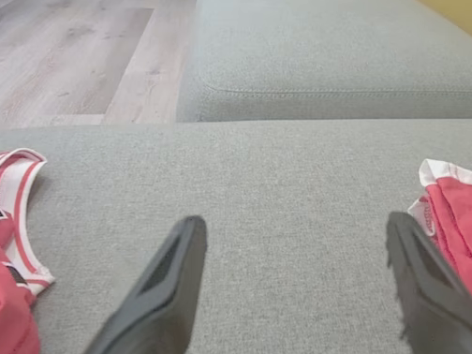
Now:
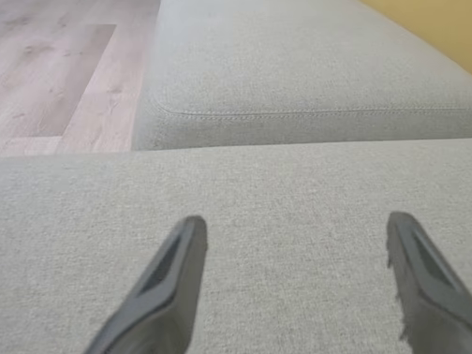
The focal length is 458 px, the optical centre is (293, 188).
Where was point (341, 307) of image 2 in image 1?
[376, 253]
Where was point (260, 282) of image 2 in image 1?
[305, 230]
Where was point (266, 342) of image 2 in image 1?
[311, 277]
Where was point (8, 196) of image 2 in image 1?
[81, 155]
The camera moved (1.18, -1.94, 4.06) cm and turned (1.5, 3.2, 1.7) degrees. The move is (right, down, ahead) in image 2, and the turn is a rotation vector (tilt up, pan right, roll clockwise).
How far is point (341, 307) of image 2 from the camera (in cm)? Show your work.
In image 1: (376, 253)
Lens distortion: small
Without the rotation = (376, 253) rotated by (-1.5, -3.2, -1.7) degrees = (352, 263)
Disparity in y = 263 - 307 = -44 px
Pixels from centre = 263 - 188 = 75 px
Depth = (focal length × move down - pixels from centre × move ahead) / disparity = (458 × (-1.94) - 75 × 4.06) / (-44) = (-888.52 - 304.5) / (-44) = -1193.02 / (-44) = 27.1 cm
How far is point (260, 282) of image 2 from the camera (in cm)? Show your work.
In image 1: (305, 230)
Lens distortion: small
Without the rotation = (305, 230) rotated by (-1.5, -3.2, -1.7) degrees = (281, 242)
Disparity in y = 242 - 282 = -40 px
Pixels from centre = 242 - 188 = 54 px
Depth = (focal length × move down - pixels from centre × move ahead) / disparity = (458 × (-1.94) - 54 × 4.06) / (-40) = (-888.52 - 219.24) / (-40) = -1107.76 / (-40) = 27.7 cm
